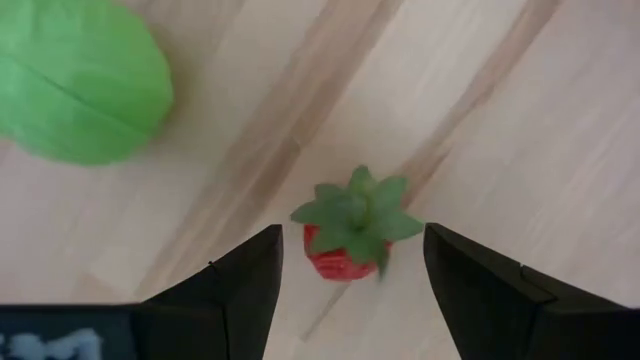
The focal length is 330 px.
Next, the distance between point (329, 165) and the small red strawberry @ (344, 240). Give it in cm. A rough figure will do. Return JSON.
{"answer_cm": 3}
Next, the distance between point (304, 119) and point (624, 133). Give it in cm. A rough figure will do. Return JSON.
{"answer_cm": 13}
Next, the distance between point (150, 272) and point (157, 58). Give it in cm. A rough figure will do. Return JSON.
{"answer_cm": 9}
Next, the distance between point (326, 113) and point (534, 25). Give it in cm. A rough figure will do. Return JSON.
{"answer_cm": 8}
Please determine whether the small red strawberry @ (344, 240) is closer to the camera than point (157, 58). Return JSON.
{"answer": false}
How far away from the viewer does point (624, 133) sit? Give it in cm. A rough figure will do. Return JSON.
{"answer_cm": 13}
